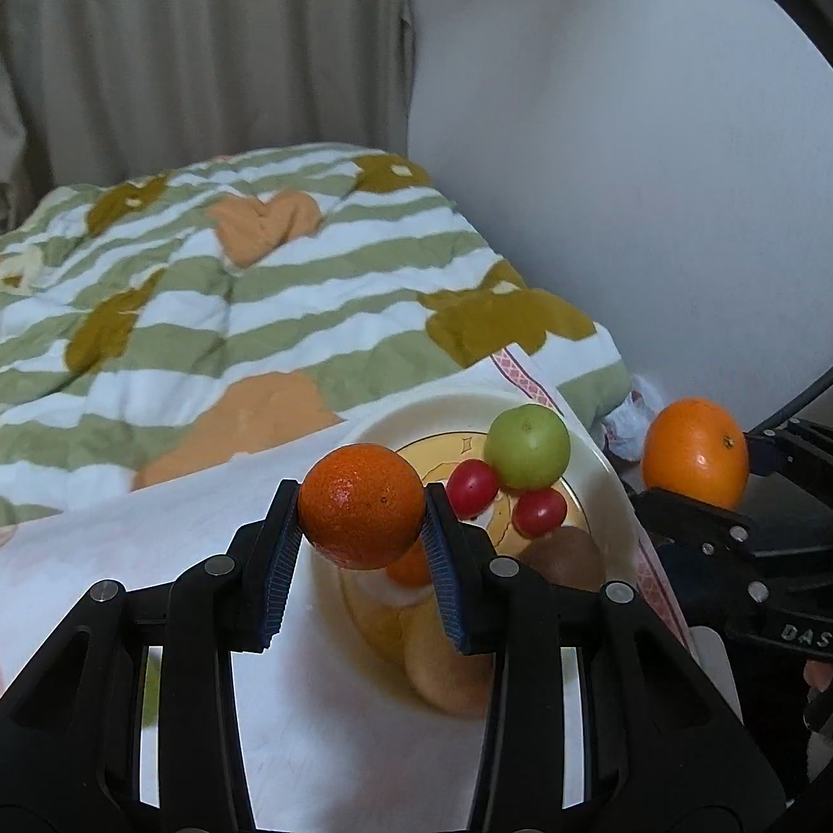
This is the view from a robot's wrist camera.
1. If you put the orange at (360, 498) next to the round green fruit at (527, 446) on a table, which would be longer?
round green fruit
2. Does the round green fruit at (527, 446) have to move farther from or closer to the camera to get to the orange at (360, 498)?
closer
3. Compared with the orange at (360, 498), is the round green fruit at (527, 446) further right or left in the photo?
right
